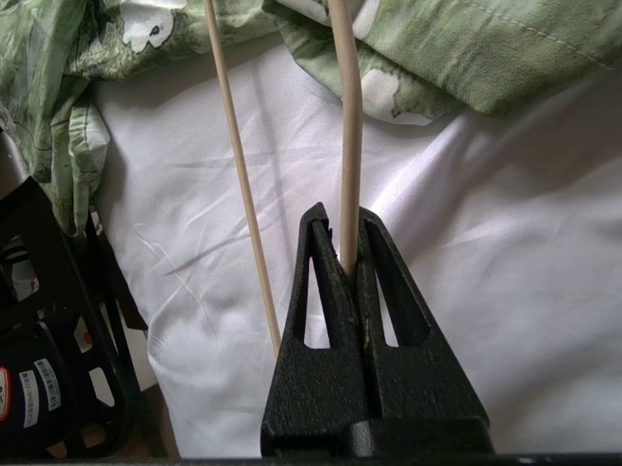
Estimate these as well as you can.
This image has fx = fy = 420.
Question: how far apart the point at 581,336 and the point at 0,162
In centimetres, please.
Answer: 42.5 cm

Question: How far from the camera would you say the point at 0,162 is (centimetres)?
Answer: 35.3 cm

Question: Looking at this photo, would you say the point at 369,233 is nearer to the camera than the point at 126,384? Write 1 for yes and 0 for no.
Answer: 1

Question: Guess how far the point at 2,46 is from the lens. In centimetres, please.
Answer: 26.8 cm

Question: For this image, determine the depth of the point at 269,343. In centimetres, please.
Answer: 21.4 cm

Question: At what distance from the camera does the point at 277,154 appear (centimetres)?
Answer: 19.6 cm

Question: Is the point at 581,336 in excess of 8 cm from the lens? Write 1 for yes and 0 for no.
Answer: 1

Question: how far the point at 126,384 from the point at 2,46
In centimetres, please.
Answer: 25.8 cm

